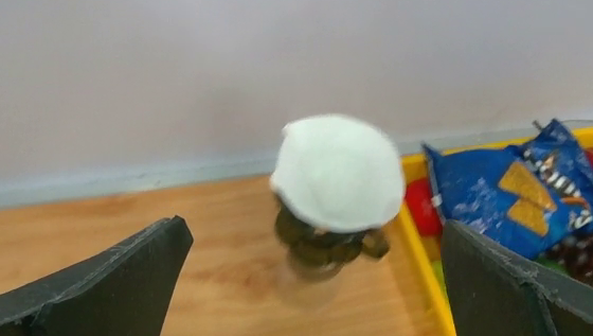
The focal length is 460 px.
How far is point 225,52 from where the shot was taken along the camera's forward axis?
1.649 ft

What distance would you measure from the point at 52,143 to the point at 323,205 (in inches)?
14.04

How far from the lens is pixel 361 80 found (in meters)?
0.589

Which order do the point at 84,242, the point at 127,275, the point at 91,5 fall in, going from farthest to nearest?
1. the point at 84,242
2. the point at 91,5
3. the point at 127,275

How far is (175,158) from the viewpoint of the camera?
0.637 meters

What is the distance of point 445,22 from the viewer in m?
0.537

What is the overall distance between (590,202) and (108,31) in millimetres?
604

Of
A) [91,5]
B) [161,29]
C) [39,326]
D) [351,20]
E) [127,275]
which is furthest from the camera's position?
[351,20]

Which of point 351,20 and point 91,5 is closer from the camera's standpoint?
point 91,5

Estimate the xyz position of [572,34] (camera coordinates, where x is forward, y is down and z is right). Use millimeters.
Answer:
(605, -181, 375)

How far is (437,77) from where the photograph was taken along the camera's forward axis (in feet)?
2.032

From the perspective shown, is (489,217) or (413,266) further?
(413,266)

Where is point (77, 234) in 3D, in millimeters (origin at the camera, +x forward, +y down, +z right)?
(582, 84, -274)

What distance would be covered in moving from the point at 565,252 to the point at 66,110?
630 millimetres

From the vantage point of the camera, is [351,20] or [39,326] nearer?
[39,326]

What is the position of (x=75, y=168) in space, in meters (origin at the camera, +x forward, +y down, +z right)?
(0.603, 0.000, -0.286)

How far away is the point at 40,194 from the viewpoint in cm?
60.9

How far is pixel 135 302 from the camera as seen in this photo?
0.367ft

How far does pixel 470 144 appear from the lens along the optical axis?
740 mm

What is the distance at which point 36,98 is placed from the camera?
498mm

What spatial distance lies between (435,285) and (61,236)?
460mm

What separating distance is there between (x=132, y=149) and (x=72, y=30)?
0.192 meters

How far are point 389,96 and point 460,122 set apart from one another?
0.165 meters
